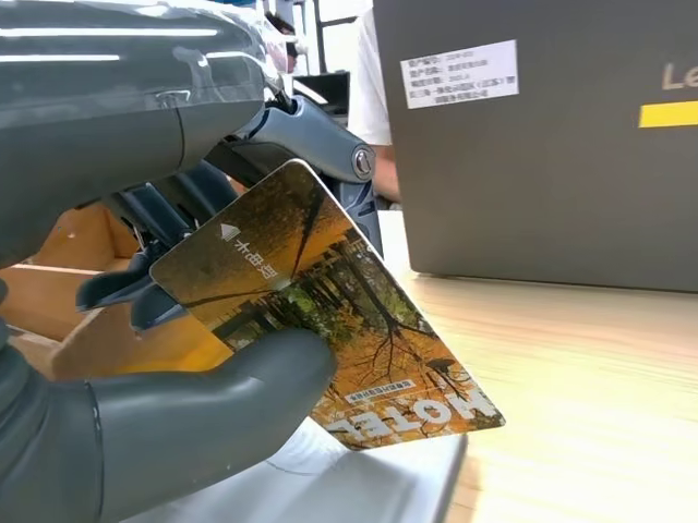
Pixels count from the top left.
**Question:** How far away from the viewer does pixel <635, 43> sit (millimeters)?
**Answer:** Roughly 207 millimeters from the viewpoint.

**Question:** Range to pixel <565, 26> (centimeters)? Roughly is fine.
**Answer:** The depth is 21 centimeters.

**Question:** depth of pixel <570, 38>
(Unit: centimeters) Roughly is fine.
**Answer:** Roughly 22 centimeters from the viewpoint.

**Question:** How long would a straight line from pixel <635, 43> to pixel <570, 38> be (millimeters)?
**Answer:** Somewhere around 26 millimeters.

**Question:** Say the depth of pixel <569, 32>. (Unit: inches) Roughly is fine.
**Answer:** About 8 inches from the camera.

